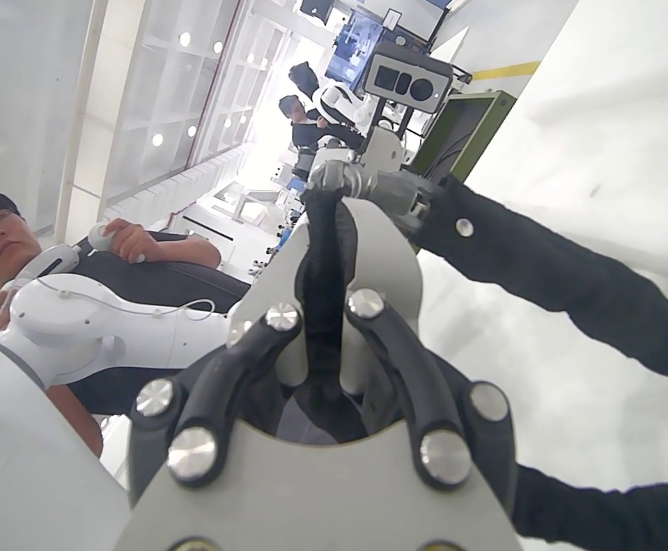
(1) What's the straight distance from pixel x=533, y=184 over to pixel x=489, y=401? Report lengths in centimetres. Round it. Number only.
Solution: 38
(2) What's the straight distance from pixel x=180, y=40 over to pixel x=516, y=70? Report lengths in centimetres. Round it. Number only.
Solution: 435
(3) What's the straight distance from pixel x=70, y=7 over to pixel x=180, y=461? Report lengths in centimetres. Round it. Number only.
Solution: 478
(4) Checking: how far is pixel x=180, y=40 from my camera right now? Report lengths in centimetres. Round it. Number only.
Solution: 417
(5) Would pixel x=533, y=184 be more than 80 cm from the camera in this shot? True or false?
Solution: false
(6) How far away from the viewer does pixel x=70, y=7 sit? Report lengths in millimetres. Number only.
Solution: 2868
